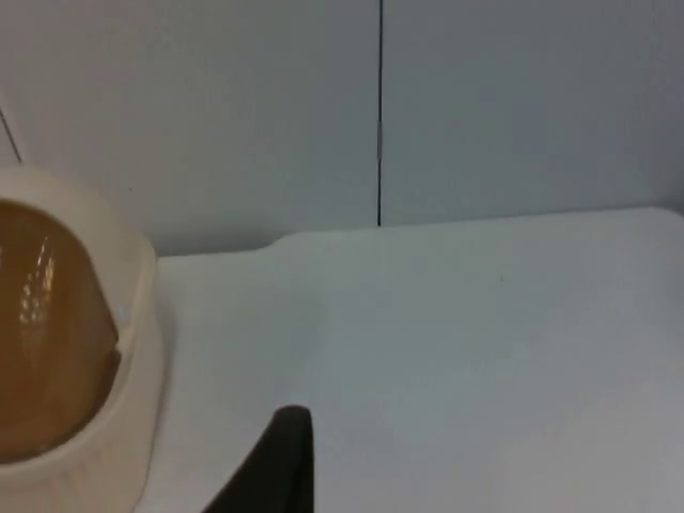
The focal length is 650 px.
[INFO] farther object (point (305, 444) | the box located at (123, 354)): the box located at (123, 354)
